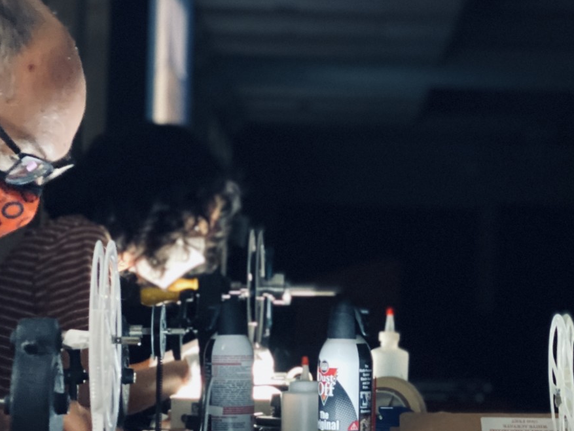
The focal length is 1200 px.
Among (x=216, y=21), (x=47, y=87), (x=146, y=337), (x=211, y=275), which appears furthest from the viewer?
(x=216, y=21)

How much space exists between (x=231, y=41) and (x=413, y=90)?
244 cm

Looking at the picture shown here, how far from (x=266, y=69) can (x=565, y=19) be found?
2659 mm

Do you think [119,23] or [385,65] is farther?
[385,65]

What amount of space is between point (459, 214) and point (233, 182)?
33.6ft

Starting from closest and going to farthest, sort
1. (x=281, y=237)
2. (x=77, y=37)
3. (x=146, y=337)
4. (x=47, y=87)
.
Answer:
(x=146, y=337) → (x=47, y=87) → (x=77, y=37) → (x=281, y=237)

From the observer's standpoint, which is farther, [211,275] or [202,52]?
[202,52]

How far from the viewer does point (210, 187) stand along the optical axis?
128 inches

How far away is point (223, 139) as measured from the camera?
1328 cm

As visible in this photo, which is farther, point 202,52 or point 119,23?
point 202,52

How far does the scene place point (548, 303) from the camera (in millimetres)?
13137

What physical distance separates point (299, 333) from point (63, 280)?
945 mm

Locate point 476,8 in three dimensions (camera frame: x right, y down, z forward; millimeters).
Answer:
(1460, -1590, 9194)

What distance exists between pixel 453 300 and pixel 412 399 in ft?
36.5

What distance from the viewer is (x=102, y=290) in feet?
4.05

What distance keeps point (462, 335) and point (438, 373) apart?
115 inches

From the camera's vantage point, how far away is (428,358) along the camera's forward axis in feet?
38.2

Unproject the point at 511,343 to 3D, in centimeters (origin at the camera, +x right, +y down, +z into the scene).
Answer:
(244, 139, 1285)

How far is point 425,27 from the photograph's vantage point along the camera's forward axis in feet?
28.8

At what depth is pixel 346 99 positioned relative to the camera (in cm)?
1189

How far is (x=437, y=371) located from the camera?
10.4 m

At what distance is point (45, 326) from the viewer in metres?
1.29

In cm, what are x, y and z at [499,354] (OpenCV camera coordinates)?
(229, 149, 1275)
